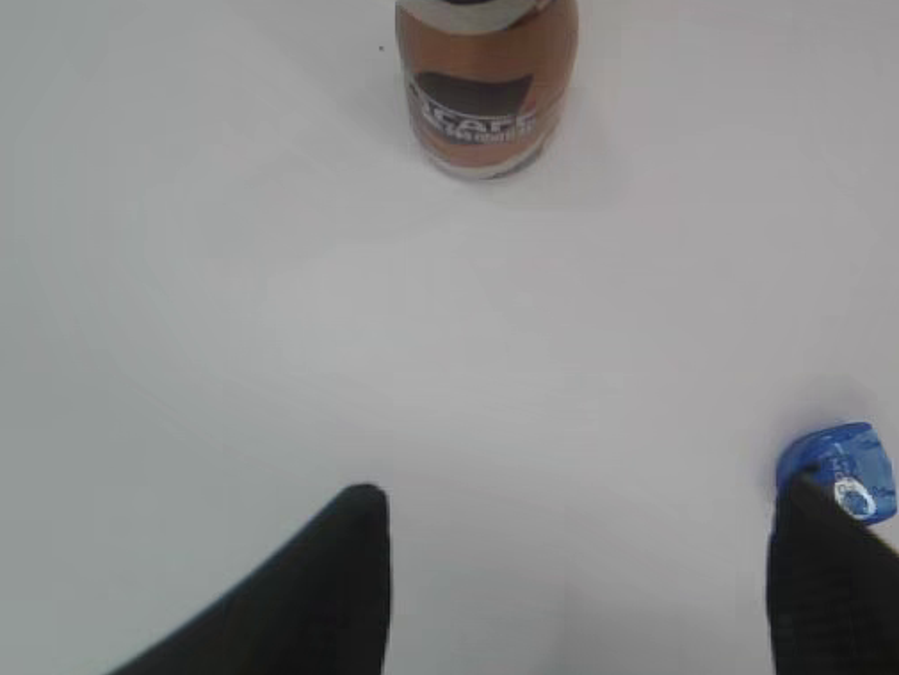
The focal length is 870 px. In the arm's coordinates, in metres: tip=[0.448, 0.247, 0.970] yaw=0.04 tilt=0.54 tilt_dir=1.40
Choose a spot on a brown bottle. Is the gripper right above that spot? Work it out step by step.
Brown bottle: at (486, 0)
Where the gripper would land: (504, 487)
Error right in the image: about -0.013 m
Error up in the image: about 0.128 m
Image right, in the arm's axes = (cos(yaw), sin(yaw)) = (cos(0.04), sin(0.04)) = (0.999, 0.040)
Image up, in the arm's axes = (-sin(yaw), cos(yaw)) = (-0.040, 0.999)
Move = error right * image right + error up * image up = -0.013 * (0.999, 0.040) + 0.128 * (-0.040, 0.999) = (-0.018, 0.127) m
New position = tip + move = (0.448, 0.247) + (-0.018, 0.127) = (0.430, 0.374) m
Length of the move = sqrt((-0.018)^2 + 0.127^2) = 0.128 m
Lined up (within 0.02 m)? 0.128 >= 0.02, so no
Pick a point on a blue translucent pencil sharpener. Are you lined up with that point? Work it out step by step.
Blue translucent pencil sharpener: at (842, 460)
Where the gripper would land: (504, 487)
Error right in the image: about 0.122 m
Error up in the image: about 0.010 m
Image right, in the arm's axes = (cos(yaw), sin(yaw)) = (cos(0.04), sin(0.04)) = (0.999, 0.040)
Image up, in the arm's axes = (-sin(yaw), cos(yaw)) = (-0.040, 0.999)
Move = error right * image right + error up * image up = 0.122 * (0.999, 0.040) + 0.010 * (-0.040, 0.999) = (0.121, 0.015) m
New position = tip + move = (0.448, 0.247) + (0.121, 0.015) = (0.569, 0.262) m
Length of the move = sqrt(0.121^2 + 0.015^2) = 0.122 m
Lined up (within 0.02 m)? 0.122 >= 0.02, so no
